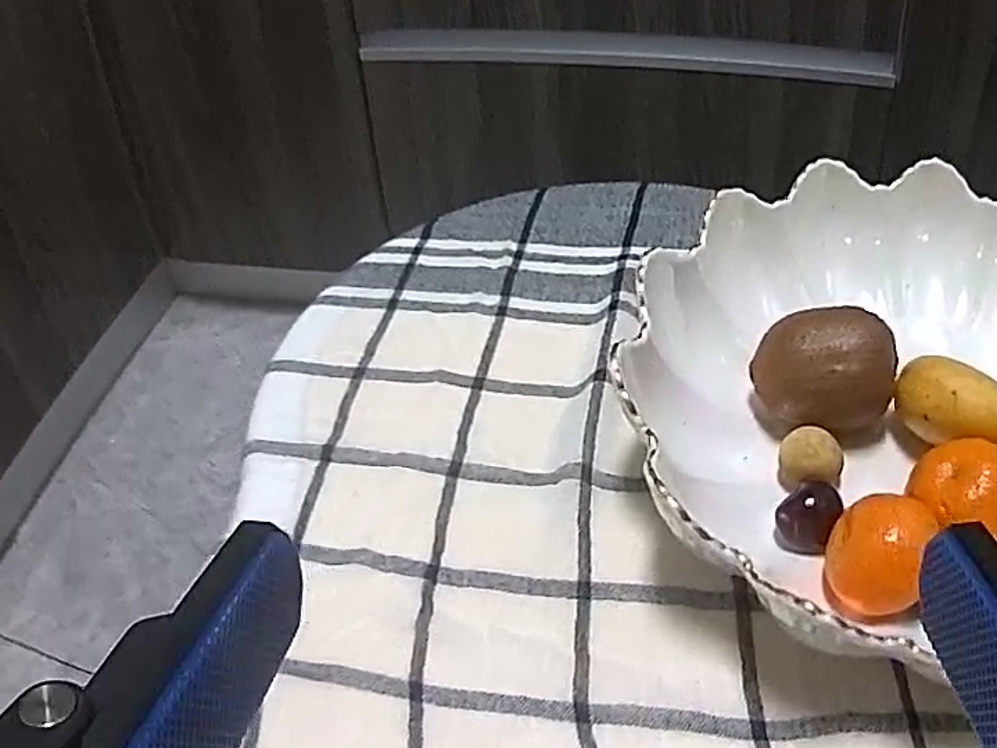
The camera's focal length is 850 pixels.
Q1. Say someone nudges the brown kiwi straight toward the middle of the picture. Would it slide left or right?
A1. Left

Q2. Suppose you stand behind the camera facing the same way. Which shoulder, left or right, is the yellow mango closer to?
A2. Right

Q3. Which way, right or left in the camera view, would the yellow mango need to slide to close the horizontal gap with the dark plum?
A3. Left

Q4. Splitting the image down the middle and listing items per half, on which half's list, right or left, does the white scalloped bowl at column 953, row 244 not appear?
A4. Left

